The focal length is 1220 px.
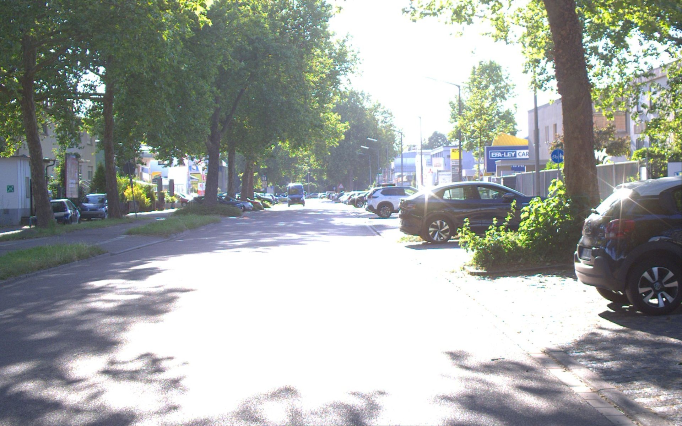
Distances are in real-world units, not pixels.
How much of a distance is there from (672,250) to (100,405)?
24.0 feet

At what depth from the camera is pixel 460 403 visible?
27.8ft

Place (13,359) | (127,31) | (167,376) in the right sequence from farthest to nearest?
1. (127,31)
2. (13,359)
3. (167,376)

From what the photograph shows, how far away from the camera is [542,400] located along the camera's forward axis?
27.9ft

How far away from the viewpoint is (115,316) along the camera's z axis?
14.4 m

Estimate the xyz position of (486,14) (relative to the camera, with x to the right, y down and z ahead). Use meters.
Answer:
(3.09, -4.05, 25.48)

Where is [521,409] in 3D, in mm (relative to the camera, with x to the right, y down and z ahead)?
(1221, 1338, 8147)

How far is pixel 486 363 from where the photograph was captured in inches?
409

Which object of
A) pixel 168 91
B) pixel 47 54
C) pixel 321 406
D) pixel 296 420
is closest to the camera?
pixel 296 420

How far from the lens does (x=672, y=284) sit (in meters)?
13.1

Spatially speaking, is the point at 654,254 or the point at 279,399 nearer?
the point at 279,399

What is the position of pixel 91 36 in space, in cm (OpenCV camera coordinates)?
(-878, -609, 4322)

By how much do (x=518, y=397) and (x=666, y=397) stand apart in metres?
1.02

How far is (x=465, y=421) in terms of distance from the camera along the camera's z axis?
777 cm

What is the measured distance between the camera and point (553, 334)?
1235 cm

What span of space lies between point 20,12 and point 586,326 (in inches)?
1219

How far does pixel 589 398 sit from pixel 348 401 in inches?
67.7

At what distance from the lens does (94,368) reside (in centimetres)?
992

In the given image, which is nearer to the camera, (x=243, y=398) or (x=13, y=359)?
(x=243, y=398)

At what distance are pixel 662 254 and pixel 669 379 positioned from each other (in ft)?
14.2

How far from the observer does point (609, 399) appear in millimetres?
8591

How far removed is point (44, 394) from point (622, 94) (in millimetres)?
47336

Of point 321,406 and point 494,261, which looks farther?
point 494,261
